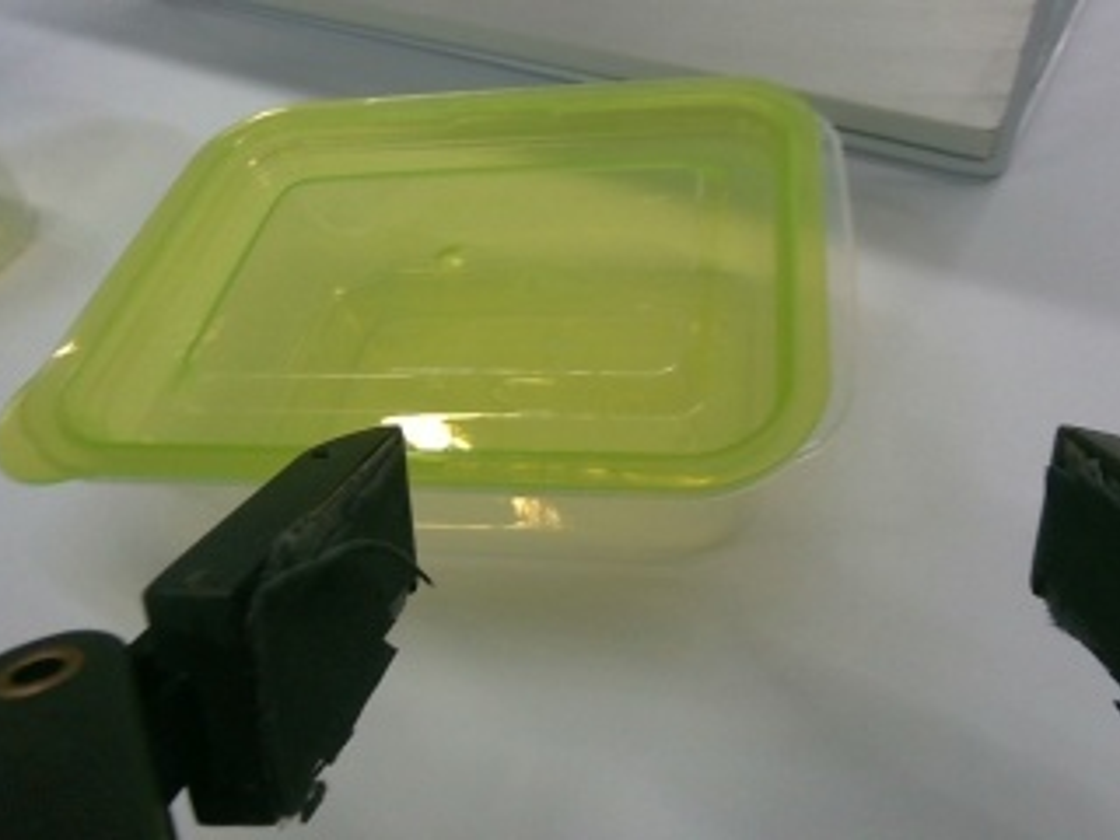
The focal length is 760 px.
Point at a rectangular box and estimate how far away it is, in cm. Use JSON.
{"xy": [460, 316], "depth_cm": 21.3}
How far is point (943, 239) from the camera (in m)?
0.208
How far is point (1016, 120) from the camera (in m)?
0.212
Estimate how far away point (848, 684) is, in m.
0.146
